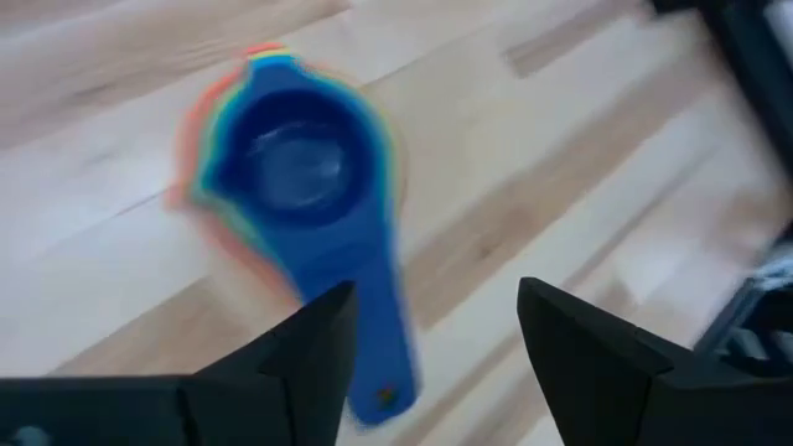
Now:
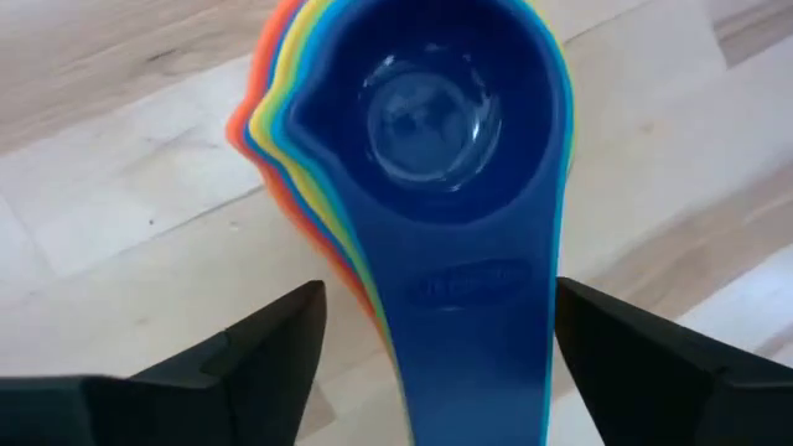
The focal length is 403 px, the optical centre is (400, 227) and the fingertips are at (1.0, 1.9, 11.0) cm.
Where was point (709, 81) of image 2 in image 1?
[505, 91]
